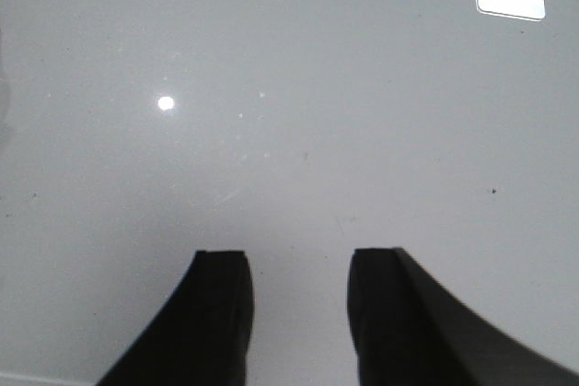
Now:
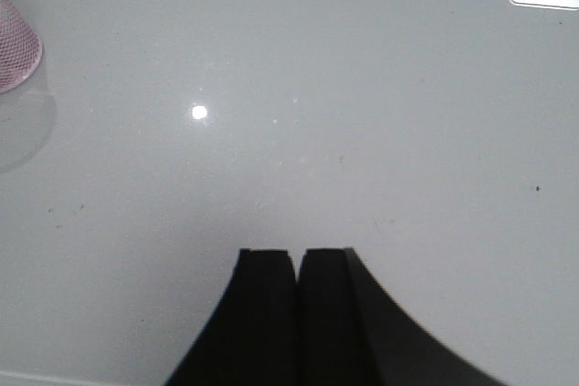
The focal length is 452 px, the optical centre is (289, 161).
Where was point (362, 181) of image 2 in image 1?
[325, 178]
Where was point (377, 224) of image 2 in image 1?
[339, 222]
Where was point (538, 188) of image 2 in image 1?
[494, 191]
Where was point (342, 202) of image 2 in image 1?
[305, 199]
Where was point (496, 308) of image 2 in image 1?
hidden
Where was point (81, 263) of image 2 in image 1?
[31, 253]
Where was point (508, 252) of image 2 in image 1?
[464, 253]
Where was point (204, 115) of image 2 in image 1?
[168, 106]
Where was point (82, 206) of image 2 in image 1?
[34, 195]
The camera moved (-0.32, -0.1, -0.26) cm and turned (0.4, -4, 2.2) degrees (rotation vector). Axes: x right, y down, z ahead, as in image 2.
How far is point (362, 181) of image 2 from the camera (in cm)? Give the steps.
In image 1: (325, 178)
Lens distortion: small
Corrected for the turn = (325, 178) rotated by (-0.4, 4, -2.2) degrees = (358, 179)
Disparity in x = 358 - 362 = -4 px, too small to triangulate
Estimated depth ~ 35.2 cm
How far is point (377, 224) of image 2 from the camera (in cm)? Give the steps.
In image 1: (339, 222)
Lens distortion: small
Corrected for the turn = (339, 222) rotated by (-0.4, 4, -2.2) degrees = (374, 223)
Disparity in x = 374 - 377 = -3 px, too small to triangulate
Estimated depth ~ 33.7 cm
